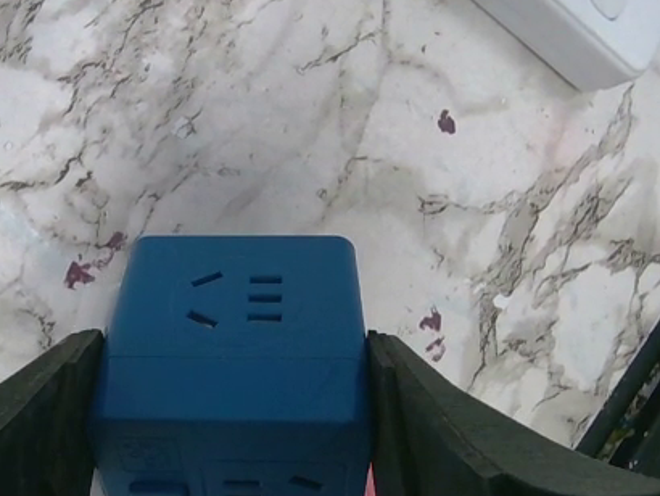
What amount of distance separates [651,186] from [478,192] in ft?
0.302

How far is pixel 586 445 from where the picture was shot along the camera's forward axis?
289mm

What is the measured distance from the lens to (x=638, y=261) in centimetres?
29.9

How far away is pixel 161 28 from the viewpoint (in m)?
0.215

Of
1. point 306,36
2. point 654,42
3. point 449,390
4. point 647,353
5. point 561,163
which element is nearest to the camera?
point 449,390

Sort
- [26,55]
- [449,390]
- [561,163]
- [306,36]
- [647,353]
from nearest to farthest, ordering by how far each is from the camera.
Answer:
1. [449,390]
2. [26,55]
3. [306,36]
4. [561,163]
5. [647,353]

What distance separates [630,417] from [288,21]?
23.2 centimetres

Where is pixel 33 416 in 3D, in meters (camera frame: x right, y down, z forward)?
(-0.047, 0.027, 0.095)

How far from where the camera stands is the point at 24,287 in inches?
7.73

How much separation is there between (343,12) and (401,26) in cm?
2.5

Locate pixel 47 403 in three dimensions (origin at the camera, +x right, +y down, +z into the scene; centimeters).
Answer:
(-4.8, 2.7, 10.3)

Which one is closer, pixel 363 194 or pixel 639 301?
pixel 363 194

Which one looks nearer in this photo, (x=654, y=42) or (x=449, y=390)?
(x=449, y=390)

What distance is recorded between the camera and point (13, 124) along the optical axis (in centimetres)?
19.5

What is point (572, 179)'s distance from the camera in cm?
28.4

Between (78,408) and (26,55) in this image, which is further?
(26,55)

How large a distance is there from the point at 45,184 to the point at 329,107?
106 millimetres

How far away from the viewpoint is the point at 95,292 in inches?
8.08

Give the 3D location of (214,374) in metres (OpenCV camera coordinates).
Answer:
(-0.023, 0.026, 0.126)

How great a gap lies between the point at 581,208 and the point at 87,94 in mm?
209

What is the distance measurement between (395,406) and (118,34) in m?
0.160

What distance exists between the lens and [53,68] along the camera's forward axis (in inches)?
7.89

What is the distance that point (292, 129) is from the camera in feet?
0.765
